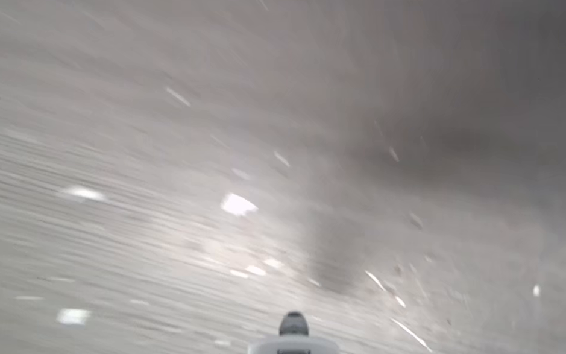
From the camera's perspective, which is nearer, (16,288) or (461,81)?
(461,81)

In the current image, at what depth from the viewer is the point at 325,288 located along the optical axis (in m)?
0.170

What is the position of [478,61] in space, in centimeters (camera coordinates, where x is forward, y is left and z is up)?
(13.7, -6.8, 3.8)

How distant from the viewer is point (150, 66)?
165 millimetres

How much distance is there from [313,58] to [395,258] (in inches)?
3.14

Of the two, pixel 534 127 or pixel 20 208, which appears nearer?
pixel 534 127

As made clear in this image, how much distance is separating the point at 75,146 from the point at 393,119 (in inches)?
5.34

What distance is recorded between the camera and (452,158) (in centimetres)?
14.6

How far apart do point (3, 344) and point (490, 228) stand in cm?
24.1

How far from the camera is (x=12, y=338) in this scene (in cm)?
21.7

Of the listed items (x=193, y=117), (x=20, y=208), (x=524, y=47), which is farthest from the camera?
(x=20, y=208)

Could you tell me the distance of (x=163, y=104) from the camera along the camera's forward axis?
0.549 feet

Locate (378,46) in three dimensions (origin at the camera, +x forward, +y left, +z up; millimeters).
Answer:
(143, -35, 44)

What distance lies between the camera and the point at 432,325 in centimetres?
16.3

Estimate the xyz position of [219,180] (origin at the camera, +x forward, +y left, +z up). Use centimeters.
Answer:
(17.0, 2.6, -0.1)

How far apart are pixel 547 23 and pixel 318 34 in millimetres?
78

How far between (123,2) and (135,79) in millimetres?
28

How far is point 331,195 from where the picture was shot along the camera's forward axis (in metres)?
0.160

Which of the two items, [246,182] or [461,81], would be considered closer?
[461,81]

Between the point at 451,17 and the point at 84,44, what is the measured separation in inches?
5.64

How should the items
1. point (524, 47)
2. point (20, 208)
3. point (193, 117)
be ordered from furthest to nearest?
point (20, 208), point (193, 117), point (524, 47)

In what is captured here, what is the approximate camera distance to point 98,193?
18.5cm

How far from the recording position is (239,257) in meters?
0.176
